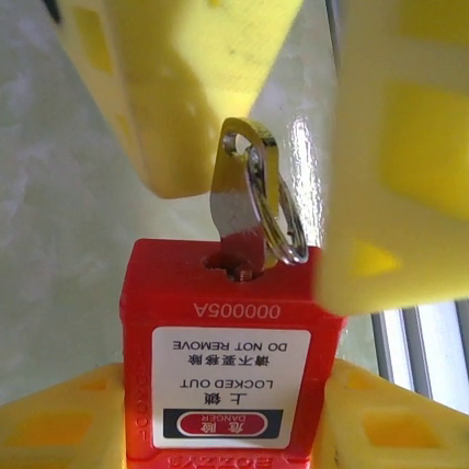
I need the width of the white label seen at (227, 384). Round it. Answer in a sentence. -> It measures about 0.03 m.
